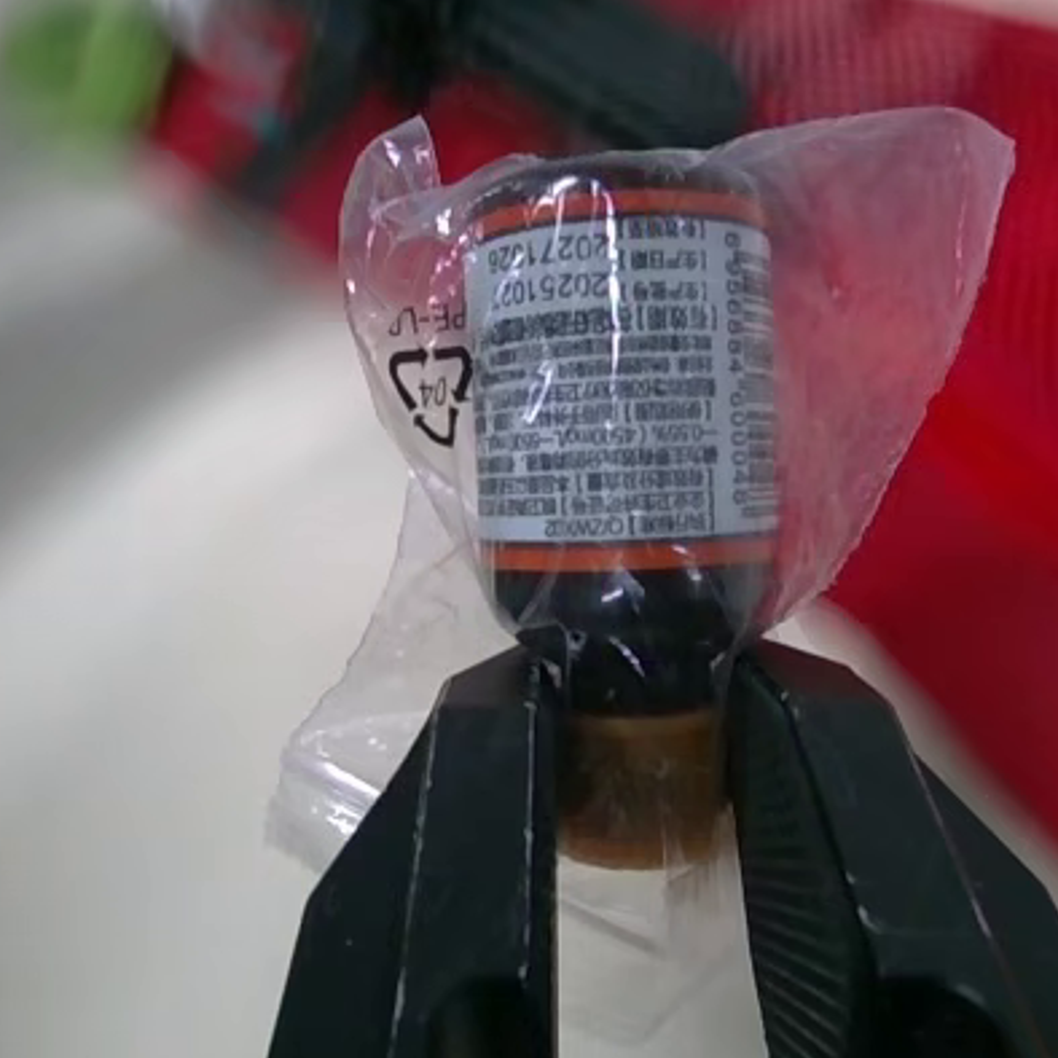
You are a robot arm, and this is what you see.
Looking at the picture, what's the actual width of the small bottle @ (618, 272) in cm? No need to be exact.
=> approximately 3 cm
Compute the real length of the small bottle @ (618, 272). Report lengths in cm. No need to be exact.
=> approximately 6 cm
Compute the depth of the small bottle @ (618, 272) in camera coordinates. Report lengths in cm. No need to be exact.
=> approximately 9 cm
